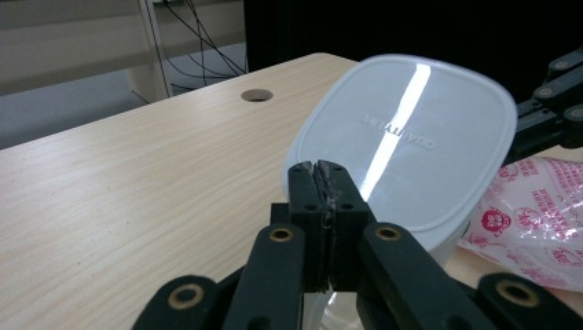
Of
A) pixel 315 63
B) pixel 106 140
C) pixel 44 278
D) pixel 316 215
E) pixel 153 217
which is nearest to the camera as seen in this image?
pixel 316 215

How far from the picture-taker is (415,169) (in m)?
0.126

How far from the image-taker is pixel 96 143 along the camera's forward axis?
343 millimetres

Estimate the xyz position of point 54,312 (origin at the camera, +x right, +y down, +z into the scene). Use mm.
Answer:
(-151, 94, 188)

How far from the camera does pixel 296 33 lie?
1.192 m

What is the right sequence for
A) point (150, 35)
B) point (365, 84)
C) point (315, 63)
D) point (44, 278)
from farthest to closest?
1. point (150, 35)
2. point (315, 63)
3. point (44, 278)
4. point (365, 84)

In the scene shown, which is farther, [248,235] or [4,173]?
[4,173]

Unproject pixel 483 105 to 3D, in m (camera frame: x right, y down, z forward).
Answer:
(0.087, -0.027, 0.134)

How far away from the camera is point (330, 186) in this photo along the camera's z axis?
0.092m

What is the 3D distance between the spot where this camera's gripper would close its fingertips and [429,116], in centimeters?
7.2

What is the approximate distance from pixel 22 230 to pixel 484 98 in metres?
0.334

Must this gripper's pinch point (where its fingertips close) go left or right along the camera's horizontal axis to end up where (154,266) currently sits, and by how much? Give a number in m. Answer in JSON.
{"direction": "left", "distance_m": 0.110}

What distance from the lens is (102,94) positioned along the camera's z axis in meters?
1.924

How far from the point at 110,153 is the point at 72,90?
2.110m

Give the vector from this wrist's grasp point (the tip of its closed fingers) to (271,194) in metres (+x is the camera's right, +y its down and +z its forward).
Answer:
(-0.029, 0.020, 0.170)

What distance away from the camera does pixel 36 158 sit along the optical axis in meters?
0.318

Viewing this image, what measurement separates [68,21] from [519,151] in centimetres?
152.7

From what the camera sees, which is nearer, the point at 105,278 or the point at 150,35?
the point at 105,278

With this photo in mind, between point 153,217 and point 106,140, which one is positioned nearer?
point 153,217

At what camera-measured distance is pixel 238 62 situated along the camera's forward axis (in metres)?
1.917

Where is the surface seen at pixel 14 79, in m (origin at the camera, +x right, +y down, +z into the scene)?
(-1.082, -0.337, 1.158)

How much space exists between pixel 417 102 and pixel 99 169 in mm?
305

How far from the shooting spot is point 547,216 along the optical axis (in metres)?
0.233

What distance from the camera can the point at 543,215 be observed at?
0.234 meters

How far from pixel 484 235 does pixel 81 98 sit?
225.4 centimetres

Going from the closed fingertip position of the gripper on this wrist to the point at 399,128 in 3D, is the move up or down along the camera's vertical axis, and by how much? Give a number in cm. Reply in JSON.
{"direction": "up", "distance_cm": 2.6}

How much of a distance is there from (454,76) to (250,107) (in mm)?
312
